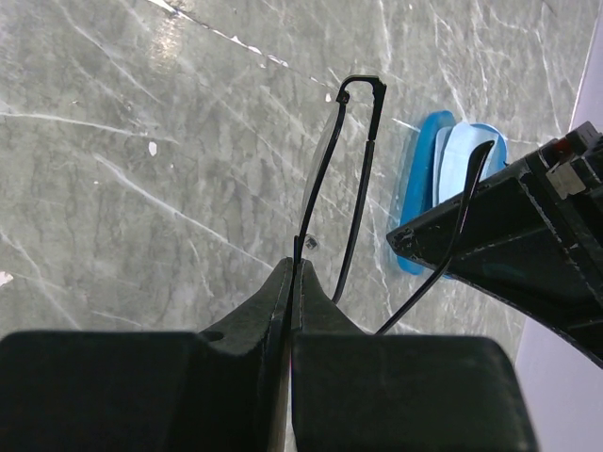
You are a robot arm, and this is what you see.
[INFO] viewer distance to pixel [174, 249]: 10 inches
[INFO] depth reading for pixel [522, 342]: 23 inches
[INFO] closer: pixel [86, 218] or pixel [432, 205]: pixel [86, 218]
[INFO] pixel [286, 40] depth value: 11 inches
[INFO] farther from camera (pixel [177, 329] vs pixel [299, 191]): pixel [299, 191]
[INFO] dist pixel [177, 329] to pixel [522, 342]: 22 inches
